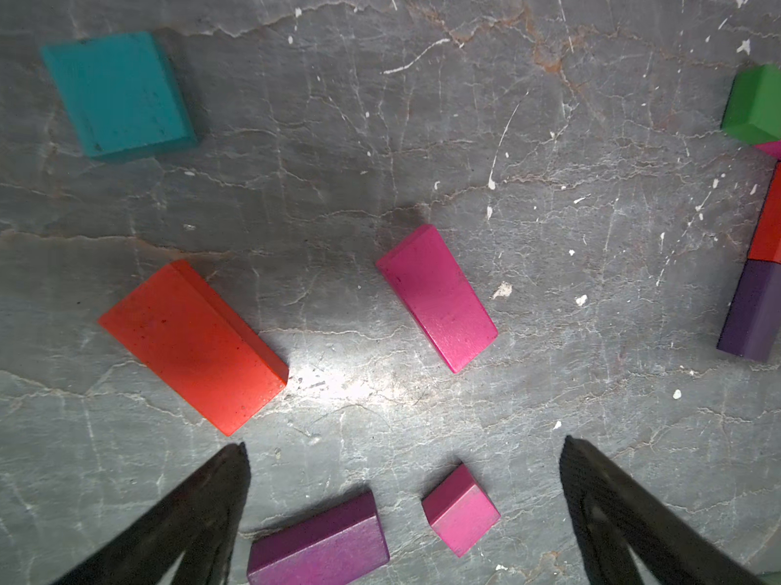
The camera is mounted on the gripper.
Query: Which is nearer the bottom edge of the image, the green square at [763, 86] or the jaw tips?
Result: the jaw tips
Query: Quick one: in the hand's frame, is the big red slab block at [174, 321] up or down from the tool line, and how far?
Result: up: 2.3 centimetres
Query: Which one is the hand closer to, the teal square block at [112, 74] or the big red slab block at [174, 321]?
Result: the big red slab block
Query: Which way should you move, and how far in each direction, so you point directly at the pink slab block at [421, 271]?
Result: right: 0.7 centimetres, up: 2.8 centimetres
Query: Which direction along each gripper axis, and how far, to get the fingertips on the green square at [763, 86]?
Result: right: 19.4 centimetres, up: 9.6 centimetres, forward: 14.0 centimetres
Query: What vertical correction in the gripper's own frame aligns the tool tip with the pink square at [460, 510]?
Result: down: 8.5 centimetres
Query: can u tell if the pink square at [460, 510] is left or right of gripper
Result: right
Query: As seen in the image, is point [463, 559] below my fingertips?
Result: yes
